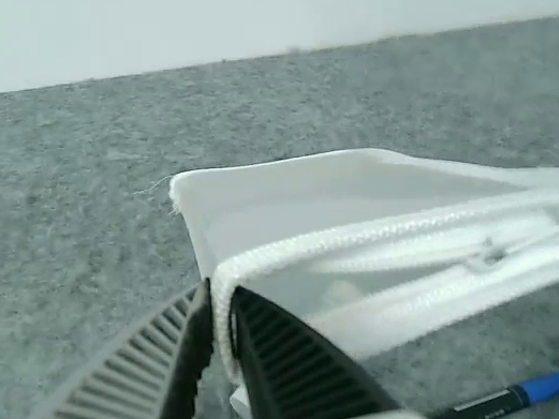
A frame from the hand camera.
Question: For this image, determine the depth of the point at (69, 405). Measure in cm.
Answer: 8 centimetres.

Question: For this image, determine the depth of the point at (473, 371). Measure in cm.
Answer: 24 centimetres.

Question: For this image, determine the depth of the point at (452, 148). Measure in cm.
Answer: 38 centimetres.

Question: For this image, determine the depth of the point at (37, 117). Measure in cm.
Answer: 40 centimetres.

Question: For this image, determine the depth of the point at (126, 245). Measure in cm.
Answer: 30 centimetres.

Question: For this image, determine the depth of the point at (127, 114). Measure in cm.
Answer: 41 centimetres.

